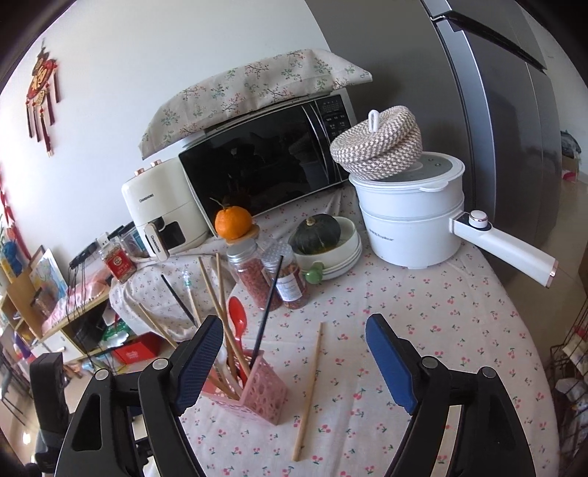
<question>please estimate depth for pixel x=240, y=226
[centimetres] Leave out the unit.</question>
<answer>46.5</answer>
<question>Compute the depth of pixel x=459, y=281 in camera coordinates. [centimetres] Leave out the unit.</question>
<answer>33.1</answer>
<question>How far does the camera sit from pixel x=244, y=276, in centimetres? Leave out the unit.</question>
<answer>40.4</answer>
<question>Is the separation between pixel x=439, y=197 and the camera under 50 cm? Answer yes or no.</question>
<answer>Yes.</answer>
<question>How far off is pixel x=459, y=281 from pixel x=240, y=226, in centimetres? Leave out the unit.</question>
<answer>44.9</answer>
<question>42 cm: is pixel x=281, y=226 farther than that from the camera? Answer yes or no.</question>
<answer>Yes.</answer>
